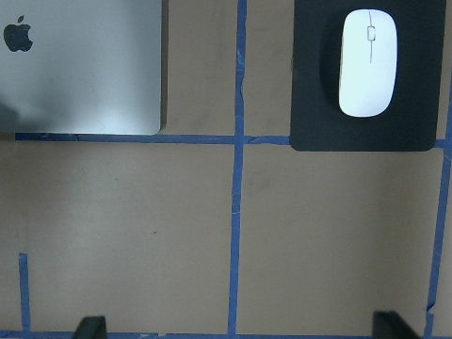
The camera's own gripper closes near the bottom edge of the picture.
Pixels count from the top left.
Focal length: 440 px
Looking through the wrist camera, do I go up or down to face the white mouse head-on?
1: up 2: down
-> 1
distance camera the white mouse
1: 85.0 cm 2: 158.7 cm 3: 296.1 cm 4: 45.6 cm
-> 4
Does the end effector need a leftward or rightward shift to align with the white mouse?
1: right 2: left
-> 1
